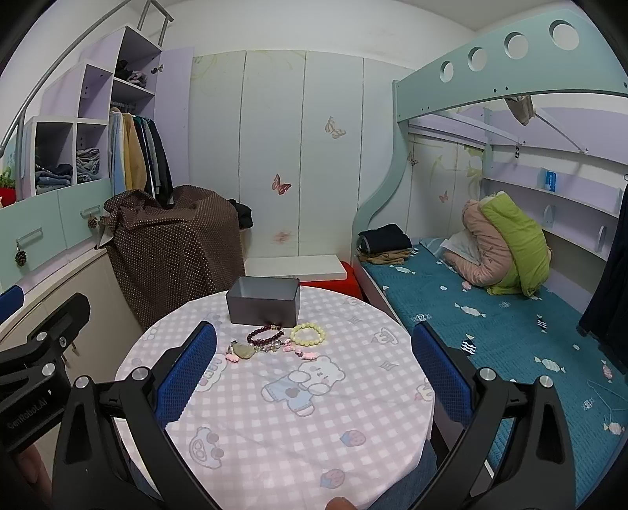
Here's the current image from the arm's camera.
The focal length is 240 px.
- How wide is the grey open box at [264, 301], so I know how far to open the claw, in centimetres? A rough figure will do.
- 15 cm
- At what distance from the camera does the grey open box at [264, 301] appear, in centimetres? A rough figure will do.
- 46 cm
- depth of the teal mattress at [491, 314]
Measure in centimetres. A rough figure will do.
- 91 cm
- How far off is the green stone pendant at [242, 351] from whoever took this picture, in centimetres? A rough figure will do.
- 40 cm
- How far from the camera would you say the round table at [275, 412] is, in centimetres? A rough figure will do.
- 29 cm
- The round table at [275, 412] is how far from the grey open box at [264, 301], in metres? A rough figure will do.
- 0.22 m
